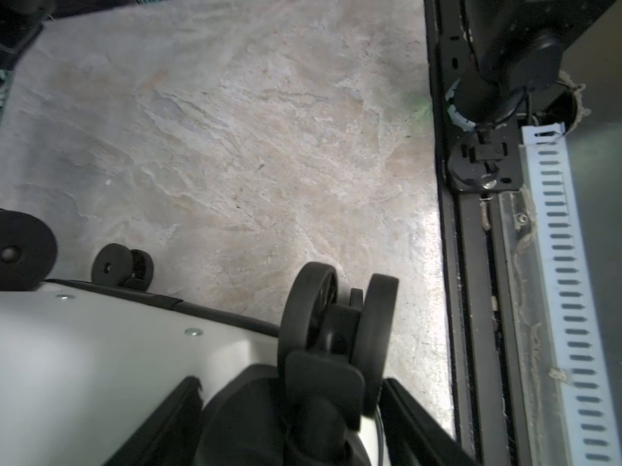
1. In this picture, how far from the camera is the spot at pixel 117,227?
347 millimeters
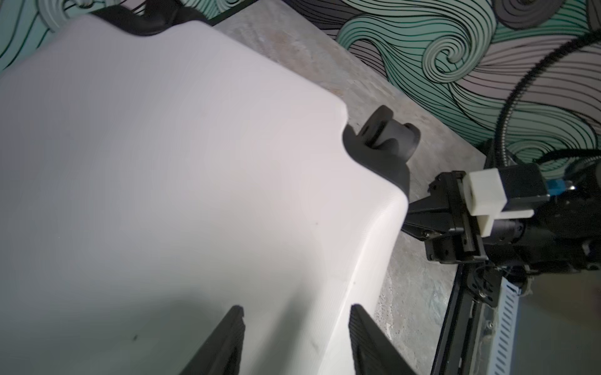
2. In this picture, how far from the camera is the spot at pixel 57,335?
105 millimeters
